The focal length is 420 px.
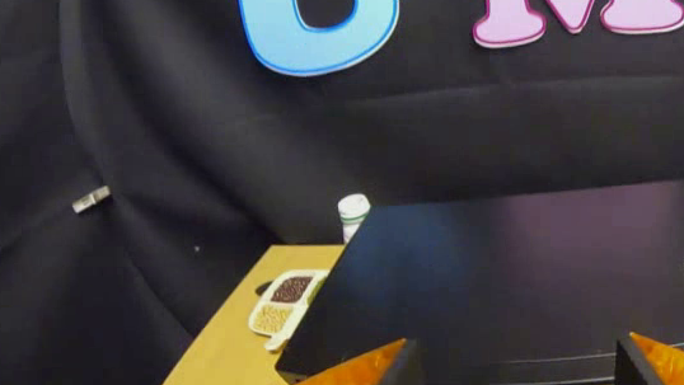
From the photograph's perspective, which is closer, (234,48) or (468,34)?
(468,34)

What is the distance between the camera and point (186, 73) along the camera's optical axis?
80.3 cm

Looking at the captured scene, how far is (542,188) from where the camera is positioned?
70.3cm

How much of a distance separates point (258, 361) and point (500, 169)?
21.90 inches

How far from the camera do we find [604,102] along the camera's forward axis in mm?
583

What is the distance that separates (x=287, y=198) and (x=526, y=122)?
523mm

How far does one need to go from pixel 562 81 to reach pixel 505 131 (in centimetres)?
14.2

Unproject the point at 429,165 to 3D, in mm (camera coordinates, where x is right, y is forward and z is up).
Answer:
(160, 759, 57)

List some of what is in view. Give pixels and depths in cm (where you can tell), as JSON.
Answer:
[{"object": "black toaster oven", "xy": [529, 276], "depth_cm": 26.1}, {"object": "small white bottle", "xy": [354, 212]}]

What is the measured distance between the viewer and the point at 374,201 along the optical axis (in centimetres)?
83.9

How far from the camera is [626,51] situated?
1.729 feet

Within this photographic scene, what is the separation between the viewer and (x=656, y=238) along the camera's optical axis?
0.237 meters

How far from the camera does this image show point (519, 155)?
68.7cm

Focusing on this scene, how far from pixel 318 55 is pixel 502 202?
50.4 cm

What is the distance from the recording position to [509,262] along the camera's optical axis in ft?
0.927

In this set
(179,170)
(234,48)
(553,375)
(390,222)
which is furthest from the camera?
(179,170)

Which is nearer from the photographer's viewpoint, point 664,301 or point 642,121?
point 664,301

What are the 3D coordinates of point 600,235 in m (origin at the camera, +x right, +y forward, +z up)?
(0.190, 0.267, -0.041)
